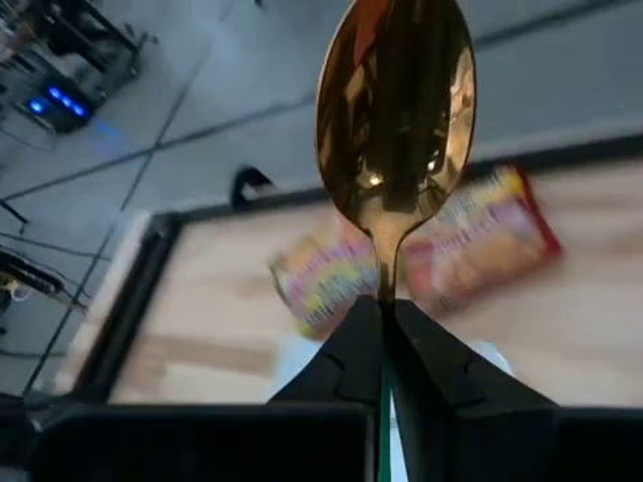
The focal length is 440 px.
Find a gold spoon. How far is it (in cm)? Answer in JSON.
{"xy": [394, 94], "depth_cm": 10.0}
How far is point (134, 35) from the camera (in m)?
4.877
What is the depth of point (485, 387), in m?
0.063
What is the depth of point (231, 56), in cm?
337.9
